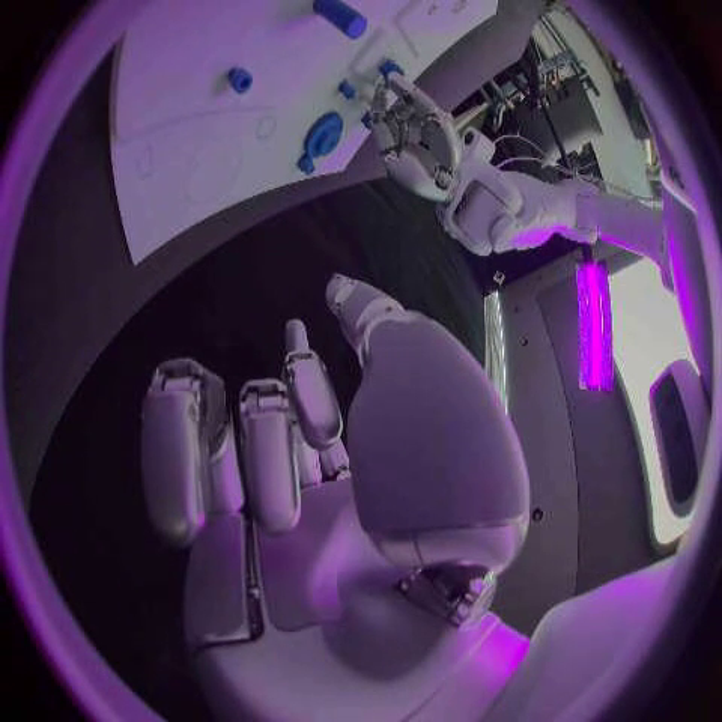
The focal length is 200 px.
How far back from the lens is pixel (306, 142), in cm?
I'd say 20.1 centimeters.
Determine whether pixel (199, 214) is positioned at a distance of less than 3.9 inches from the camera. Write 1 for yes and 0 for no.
0
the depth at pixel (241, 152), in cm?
I'd estimate 14.4 centimeters.
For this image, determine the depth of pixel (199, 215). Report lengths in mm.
Pixel (199, 215) sits about 164 millimeters away.
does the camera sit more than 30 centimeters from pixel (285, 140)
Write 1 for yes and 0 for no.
0
